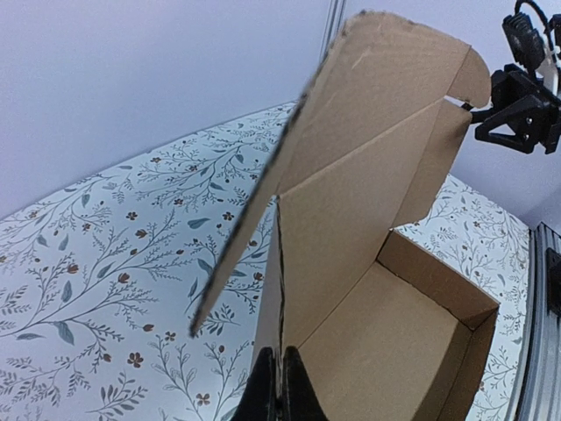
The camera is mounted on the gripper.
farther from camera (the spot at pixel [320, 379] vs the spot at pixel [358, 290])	The spot at pixel [358, 290]
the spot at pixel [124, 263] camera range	0.335 meters
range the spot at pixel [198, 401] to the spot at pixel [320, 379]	0.123 meters
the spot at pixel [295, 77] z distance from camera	0.758 meters
